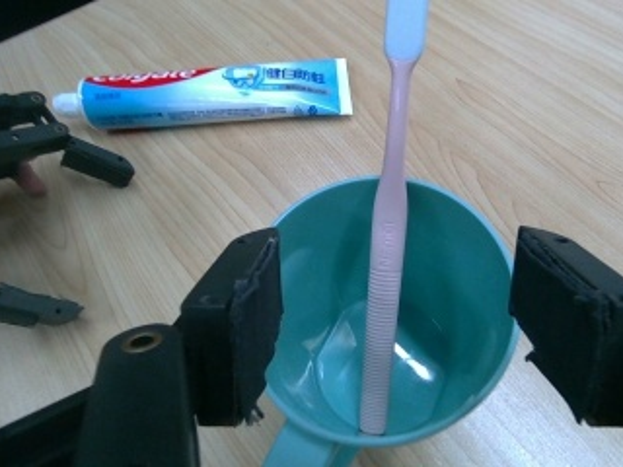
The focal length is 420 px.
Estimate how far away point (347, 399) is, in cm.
19.3
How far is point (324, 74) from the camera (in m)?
0.312
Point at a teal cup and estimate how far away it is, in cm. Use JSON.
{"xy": [456, 255], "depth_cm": 16.3}
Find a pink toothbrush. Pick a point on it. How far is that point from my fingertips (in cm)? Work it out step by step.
Where the fingertips would meet: at (394, 257), depth ≈ 11.2 cm
Pink toothbrush: at (384, 263), depth ≈ 15.2 cm
Ahead = object depth − fingertip depth = 15.2 − 11.2 = 4.0 cm
Right of the fingertips ≈ -0.1 cm
Down from the fingertips ≈ 0.4 cm
Straight-line distance = √(ahead² + right² + down²) = √(4.0² + (-0.1)² + 0.4²) = 4.0 cm
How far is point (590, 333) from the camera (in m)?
0.072
